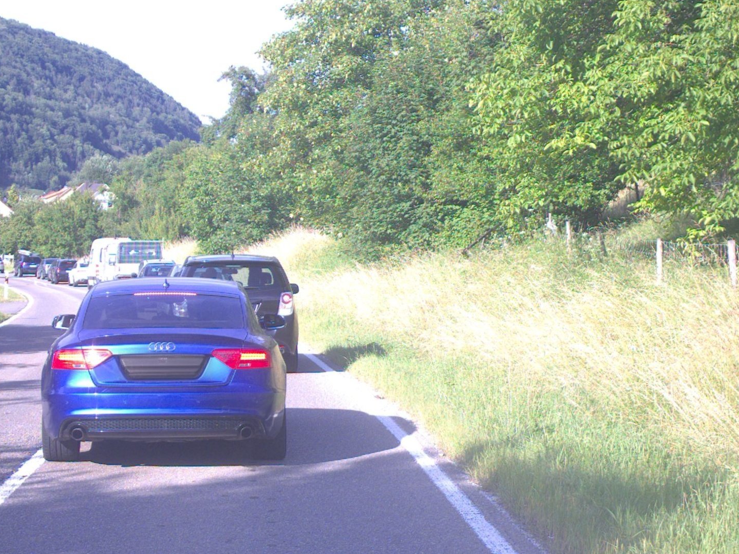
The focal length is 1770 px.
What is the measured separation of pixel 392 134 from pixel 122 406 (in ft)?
128

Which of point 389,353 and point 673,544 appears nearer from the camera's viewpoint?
point 673,544

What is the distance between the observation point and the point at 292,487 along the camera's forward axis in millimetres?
11883

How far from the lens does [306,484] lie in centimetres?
1226

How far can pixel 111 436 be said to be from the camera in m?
12.3

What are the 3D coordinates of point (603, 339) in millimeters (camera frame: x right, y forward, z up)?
(2548, 19318, -679)

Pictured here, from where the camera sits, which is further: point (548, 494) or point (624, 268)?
point (624, 268)

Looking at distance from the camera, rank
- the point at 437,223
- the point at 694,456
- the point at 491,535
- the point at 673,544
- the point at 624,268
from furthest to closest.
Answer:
1. the point at 437,223
2. the point at 624,268
3. the point at 694,456
4. the point at 491,535
5. the point at 673,544

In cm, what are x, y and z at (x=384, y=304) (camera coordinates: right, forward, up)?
(32, 3691, -58)

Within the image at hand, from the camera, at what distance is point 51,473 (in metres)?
12.6

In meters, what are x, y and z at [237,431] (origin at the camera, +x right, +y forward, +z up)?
(-0.92, 12.35, -1.07)

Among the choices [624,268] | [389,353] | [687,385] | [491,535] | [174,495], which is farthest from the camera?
[624,268]

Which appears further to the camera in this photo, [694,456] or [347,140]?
[347,140]

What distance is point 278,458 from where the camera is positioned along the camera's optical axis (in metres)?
13.0

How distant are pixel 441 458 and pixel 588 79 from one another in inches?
554

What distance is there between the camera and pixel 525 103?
88.6 ft

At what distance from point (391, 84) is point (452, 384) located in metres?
32.3

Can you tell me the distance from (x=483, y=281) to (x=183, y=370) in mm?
24377

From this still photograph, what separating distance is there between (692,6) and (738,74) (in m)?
1.93

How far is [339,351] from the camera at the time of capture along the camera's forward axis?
29121 millimetres

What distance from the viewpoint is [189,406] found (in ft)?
40.2

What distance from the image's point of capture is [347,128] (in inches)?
2212

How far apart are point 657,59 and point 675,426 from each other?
1148 cm
